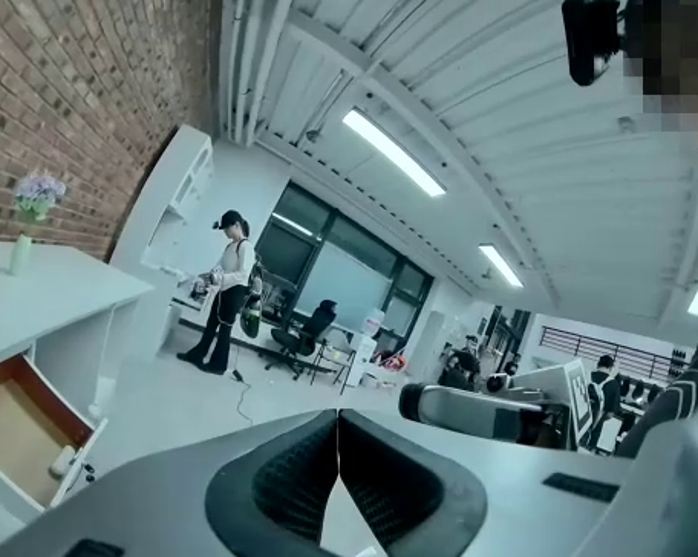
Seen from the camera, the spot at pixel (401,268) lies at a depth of 5.0 m.
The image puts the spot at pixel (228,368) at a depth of 2.3 m.
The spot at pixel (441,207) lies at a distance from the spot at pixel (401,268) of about 1.8 m.
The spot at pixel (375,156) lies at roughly 3.0 m from the camera.
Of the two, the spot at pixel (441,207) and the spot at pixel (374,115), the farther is the spot at pixel (441,207).
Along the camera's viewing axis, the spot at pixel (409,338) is 5.1 m out.
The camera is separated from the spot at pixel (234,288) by 2.0 m.
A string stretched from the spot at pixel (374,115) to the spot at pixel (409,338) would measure 4.4 m.
